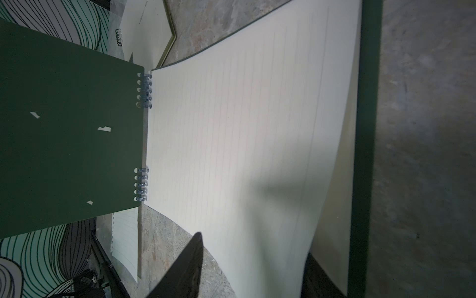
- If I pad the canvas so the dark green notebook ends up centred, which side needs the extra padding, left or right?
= left
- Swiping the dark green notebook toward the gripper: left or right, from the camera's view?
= right
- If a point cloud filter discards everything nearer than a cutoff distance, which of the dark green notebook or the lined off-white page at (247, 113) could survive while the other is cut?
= the dark green notebook
